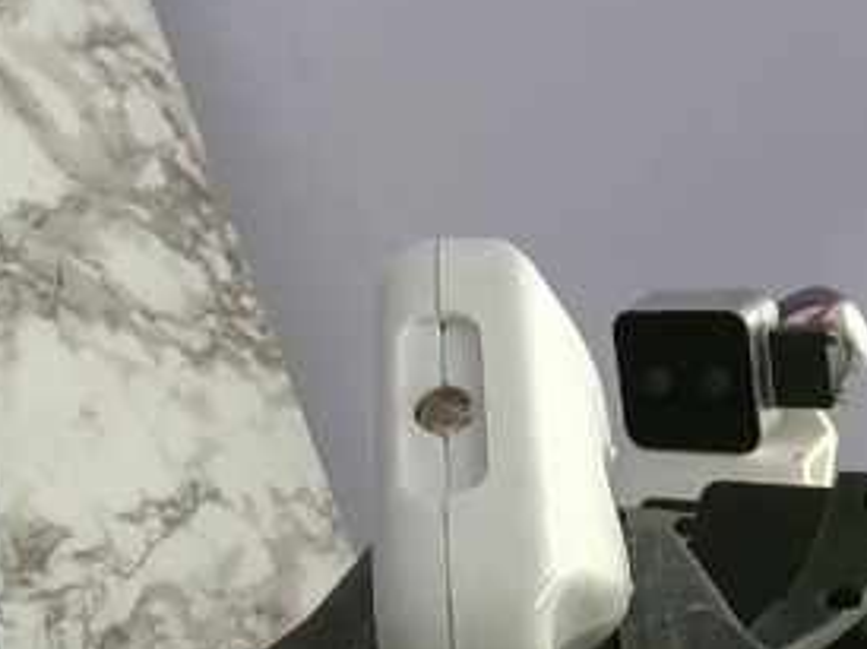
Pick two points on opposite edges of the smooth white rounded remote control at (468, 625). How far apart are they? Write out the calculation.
Physical span ~ 2.1 cm
Edge pixels: (378, 625), (615, 625)
Span in pixels = 615 - 378 = 237 px
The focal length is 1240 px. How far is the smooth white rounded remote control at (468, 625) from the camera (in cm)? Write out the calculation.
Distance = focal length * physical span / span in pixels = 1240 * 2.1 / 237 = 11.0 cm
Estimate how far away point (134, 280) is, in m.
0.654
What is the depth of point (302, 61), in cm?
83.0
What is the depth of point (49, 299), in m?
0.571
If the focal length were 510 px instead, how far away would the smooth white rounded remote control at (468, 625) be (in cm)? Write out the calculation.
Distance = focal length * physical span / span in pixels = 510 * 2.1 / 237 = 4.5 cm
